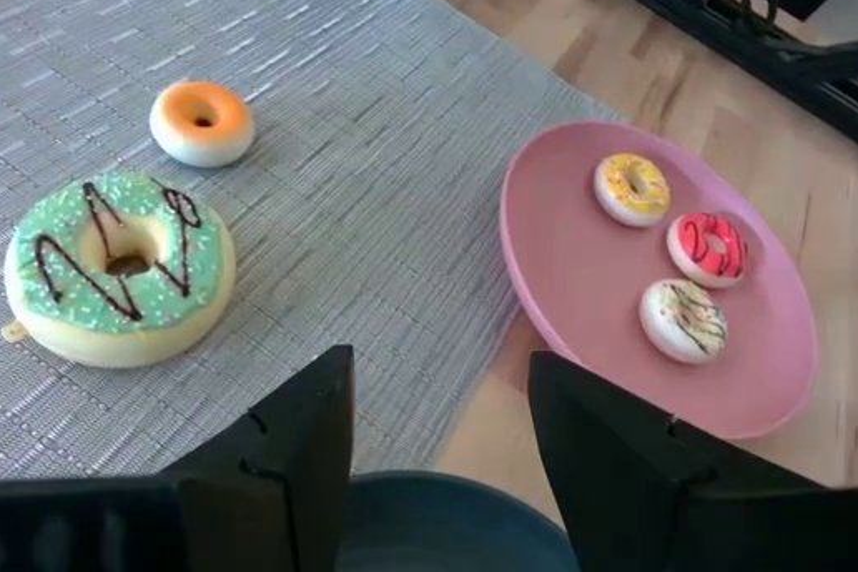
Relative to my fingertips, how far to the side is the green donut seen at [122, 273] (cm)?
12.2 to the left
find the forward offset of the green donut seen at [122, 273] from the fingertips along the approach axis
I need it in cm. Leave out the unit.
10.5
